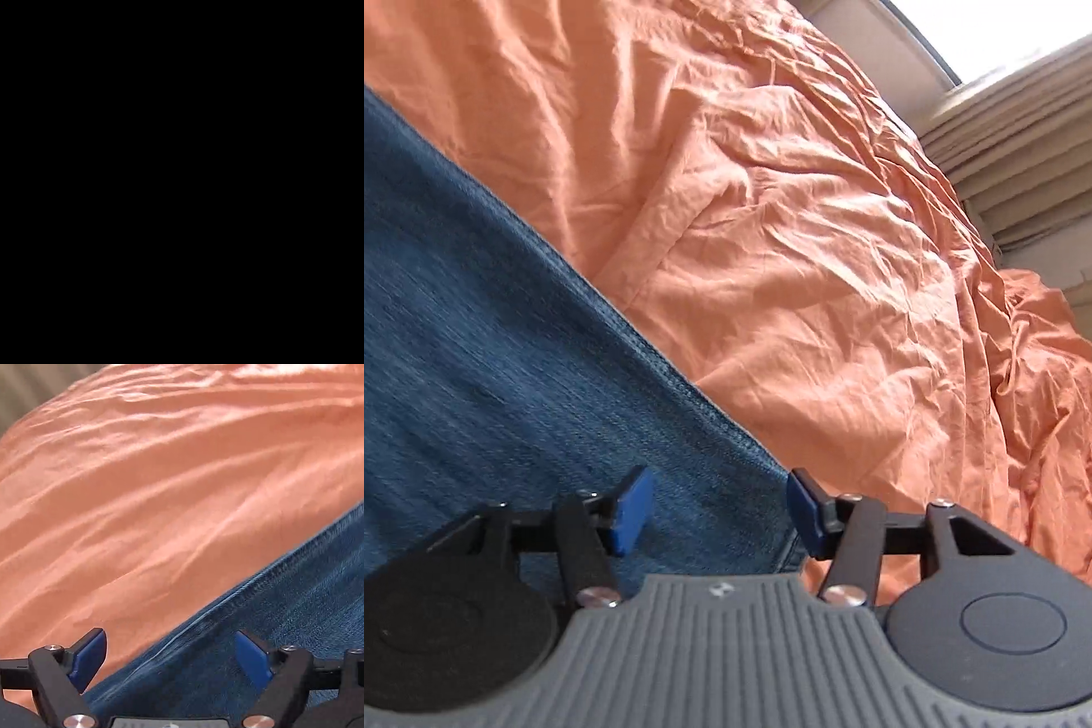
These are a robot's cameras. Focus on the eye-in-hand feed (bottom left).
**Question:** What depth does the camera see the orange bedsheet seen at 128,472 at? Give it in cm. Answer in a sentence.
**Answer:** Relative to the camera, the orange bedsheet seen at 128,472 sits at a depth of 38.3 cm.

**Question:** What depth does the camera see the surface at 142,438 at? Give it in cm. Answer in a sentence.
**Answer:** Relative to the camera, the surface at 142,438 sits at a depth of 41.5 cm.

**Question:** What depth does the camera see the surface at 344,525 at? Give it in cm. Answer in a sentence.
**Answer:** Relative to the camera, the surface at 344,525 sits at a depth of 22.4 cm.

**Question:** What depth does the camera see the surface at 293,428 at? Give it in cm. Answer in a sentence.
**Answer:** Relative to the camera, the surface at 293,428 sits at a depth of 34.7 cm.

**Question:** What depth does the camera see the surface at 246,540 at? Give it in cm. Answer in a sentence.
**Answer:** Relative to the camera, the surface at 246,540 sits at a depth of 27.4 cm.

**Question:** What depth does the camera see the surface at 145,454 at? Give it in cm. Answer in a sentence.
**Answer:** Relative to the camera, the surface at 145,454 sits at a depth of 39.3 cm.

